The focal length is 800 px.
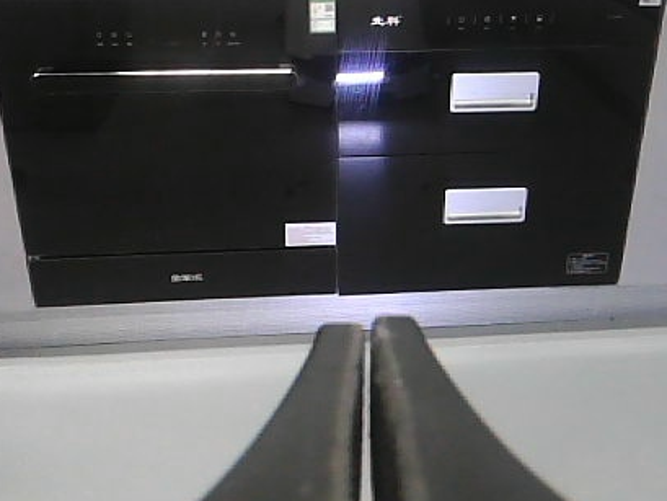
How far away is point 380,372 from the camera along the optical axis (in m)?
0.101

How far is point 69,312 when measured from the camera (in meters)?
1.622

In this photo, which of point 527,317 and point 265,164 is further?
point 527,317

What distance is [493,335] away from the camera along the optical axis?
5.505ft

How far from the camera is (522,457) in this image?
54.52 inches

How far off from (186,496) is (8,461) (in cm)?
31.4

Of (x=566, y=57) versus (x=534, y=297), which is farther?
(x=534, y=297)

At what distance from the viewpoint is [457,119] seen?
1.465 m

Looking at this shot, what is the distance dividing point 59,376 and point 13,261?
9.16 inches

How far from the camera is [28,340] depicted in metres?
1.644

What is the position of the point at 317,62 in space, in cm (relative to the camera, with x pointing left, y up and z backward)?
(2.9, 32.8, -139.0)

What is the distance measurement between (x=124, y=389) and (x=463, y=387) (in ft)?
2.067

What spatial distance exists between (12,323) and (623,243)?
1.220 meters

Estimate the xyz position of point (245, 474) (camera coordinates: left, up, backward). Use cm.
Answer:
(0.8, -2.2, -8.2)

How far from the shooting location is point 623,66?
1.433 meters

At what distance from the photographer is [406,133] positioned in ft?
4.829

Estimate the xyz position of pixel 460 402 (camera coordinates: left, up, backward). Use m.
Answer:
(-0.014, -0.017, -0.091)

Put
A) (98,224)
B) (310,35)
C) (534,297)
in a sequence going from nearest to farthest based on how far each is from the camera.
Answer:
(310,35) < (98,224) < (534,297)

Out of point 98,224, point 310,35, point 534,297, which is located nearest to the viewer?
point 310,35

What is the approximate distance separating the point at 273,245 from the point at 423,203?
30.2 cm

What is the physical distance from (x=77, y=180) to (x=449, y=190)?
686mm

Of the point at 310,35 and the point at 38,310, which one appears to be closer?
the point at 310,35

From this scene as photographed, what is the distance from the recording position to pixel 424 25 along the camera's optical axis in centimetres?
137.0
